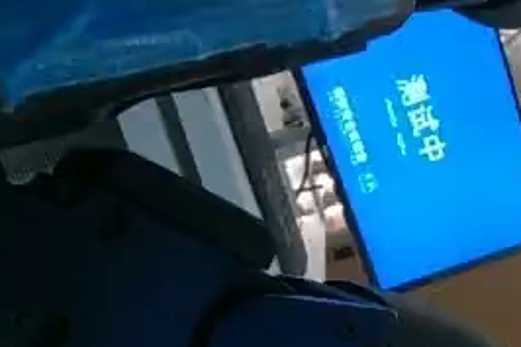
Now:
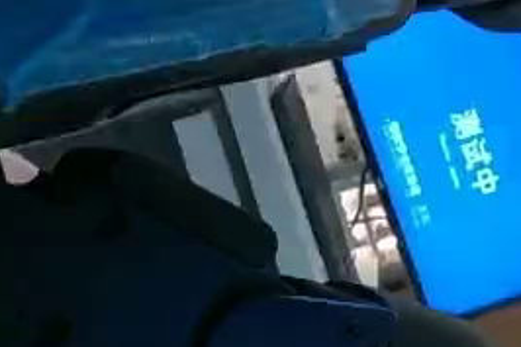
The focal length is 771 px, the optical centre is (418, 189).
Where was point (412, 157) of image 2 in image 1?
[358, 124]
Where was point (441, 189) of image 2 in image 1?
[388, 156]
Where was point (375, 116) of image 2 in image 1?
[320, 82]
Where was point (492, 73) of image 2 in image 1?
[440, 38]
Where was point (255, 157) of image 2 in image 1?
[195, 125]
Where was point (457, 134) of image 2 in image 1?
[404, 100]
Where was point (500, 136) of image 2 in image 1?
[447, 103]
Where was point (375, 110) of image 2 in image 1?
[319, 76]
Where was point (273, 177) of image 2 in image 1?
[213, 145]
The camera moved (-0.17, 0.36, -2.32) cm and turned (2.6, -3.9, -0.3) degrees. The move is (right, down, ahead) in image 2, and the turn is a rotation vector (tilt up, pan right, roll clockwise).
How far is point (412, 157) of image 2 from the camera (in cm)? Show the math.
Same point in image 1: (358, 124)
Lens distortion: small
Corrected for the turn = (358, 124) rotated by (-2.6, 3.9, 0.3) degrees = (411, 159)
Shift in y = 159 − 157 = 2 px, too small to triangulate
Estimated depth ≈ 136.2 cm
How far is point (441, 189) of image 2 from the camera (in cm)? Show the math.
Same point in image 1: (388, 156)
Lens distortion: small
Corrected for the turn = (388, 156) rotated by (-2.6, 3.9, 0.3) degrees = (441, 191)
Shift in y = 191 − 189 = 2 px, too small to triangulate
Estimated depth ≈ 137.5 cm
